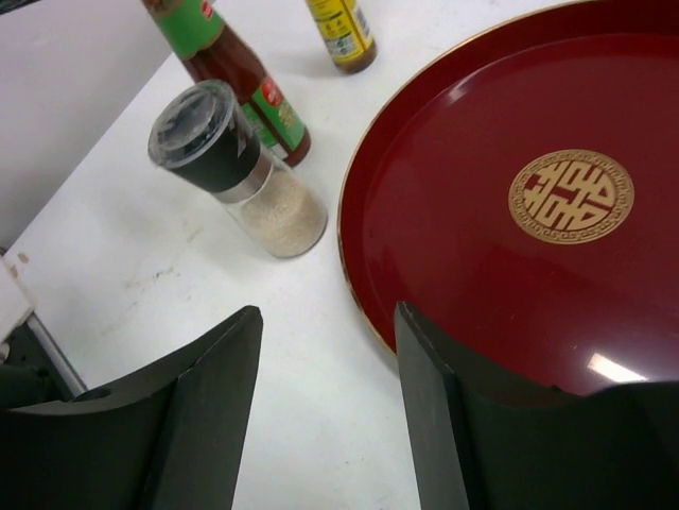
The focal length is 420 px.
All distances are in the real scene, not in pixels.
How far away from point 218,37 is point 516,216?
235 millimetres

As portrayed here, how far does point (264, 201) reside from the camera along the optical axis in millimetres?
285

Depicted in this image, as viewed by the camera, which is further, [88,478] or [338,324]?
[338,324]

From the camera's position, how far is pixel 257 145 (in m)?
0.263

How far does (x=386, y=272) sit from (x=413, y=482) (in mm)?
131

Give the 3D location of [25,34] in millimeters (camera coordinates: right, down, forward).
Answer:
(-393, -279, 514)

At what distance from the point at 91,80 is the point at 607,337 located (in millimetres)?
683

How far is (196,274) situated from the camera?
375mm

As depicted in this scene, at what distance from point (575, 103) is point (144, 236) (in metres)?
0.404

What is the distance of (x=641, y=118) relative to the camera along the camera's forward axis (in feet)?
0.874

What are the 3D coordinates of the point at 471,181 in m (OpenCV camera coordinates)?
(0.093, -0.055, 0.297)

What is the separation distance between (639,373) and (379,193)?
200 mm

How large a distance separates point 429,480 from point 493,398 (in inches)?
1.79

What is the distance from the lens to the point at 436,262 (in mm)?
281

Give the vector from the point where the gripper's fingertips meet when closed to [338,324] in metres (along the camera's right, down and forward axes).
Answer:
(0.003, 0.027, 0.146)

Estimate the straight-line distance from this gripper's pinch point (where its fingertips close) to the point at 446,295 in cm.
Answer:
14.0

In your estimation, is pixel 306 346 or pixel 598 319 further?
pixel 306 346

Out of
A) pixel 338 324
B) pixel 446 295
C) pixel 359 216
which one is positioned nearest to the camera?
pixel 446 295

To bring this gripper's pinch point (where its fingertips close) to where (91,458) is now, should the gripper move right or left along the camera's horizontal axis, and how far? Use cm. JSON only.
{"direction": "left", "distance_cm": 2.7}

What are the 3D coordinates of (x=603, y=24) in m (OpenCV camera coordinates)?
(0.190, -0.169, 0.299)

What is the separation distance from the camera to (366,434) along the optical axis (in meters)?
0.255

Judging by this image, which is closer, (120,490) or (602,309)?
(120,490)

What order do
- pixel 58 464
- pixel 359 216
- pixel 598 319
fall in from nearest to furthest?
pixel 58 464 → pixel 598 319 → pixel 359 216

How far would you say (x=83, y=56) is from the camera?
56.6 cm

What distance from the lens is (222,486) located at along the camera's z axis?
0.101 m

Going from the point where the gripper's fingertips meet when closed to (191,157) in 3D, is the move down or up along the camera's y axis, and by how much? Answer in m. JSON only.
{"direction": "up", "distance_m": 0.075}

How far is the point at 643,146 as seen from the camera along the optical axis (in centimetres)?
25.8
